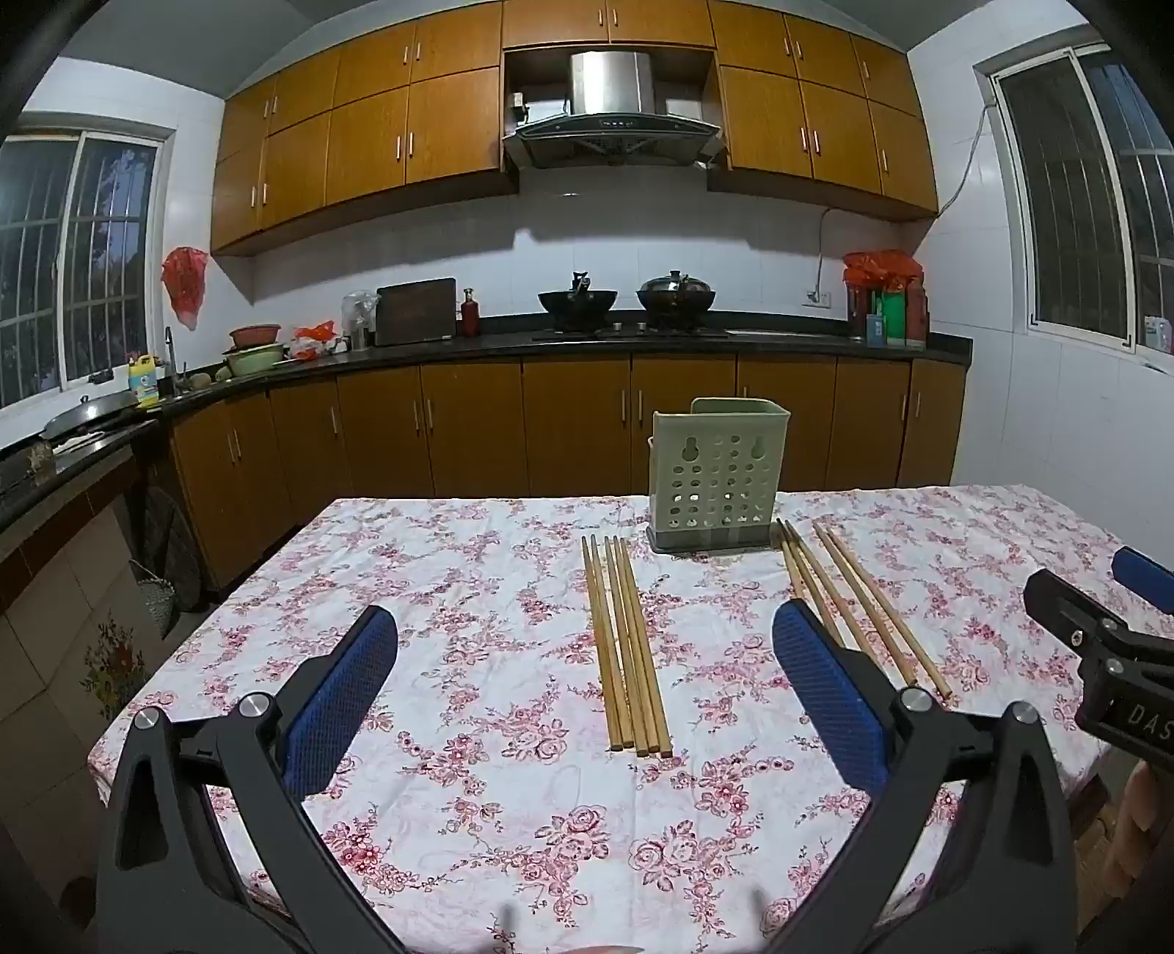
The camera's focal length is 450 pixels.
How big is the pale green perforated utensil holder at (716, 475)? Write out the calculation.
Actual size: about 16.1 cm
Edge pixels: (716, 550), (721, 397)
Apparent size = sqrt((721 - 716)^2 + (550 - 397)^2) = 153 px
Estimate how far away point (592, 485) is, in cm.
171.5
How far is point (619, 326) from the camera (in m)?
1.681
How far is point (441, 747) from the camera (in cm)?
23.3
